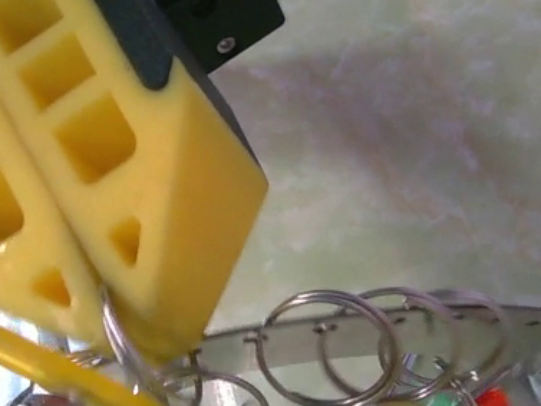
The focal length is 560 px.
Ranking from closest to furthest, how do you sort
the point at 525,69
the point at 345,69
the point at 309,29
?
the point at 525,69 → the point at 345,69 → the point at 309,29

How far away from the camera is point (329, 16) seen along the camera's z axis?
378 millimetres

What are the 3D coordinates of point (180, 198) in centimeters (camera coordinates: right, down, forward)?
(-1.2, -0.1, 7.6)

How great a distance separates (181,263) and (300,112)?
0.909 feet

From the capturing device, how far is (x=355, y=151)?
0.32 meters

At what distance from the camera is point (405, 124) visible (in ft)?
1.04

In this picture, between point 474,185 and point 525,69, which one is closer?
point 474,185

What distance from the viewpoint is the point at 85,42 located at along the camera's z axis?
3.15 inches

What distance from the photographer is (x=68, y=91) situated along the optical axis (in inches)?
3.35

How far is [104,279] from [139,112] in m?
0.02

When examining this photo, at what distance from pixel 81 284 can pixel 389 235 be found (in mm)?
228

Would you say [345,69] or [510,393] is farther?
[345,69]

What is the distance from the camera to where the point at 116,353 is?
7.4cm

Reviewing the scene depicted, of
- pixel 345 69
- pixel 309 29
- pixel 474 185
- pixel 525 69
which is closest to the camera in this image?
pixel 474 185

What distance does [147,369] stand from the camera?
7.7 centimetres

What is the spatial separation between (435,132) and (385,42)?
79 millimetres

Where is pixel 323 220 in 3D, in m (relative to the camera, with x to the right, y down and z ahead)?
(0.029, 0.009, 0.303)

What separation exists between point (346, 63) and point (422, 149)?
0.276 ft

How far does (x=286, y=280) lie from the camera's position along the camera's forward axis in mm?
292

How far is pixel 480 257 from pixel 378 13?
0.18 metres

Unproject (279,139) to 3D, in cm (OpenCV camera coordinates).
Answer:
(0.6, -3.8, 34.0)

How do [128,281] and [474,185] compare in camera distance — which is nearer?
[128,281]

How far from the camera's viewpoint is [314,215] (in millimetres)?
306
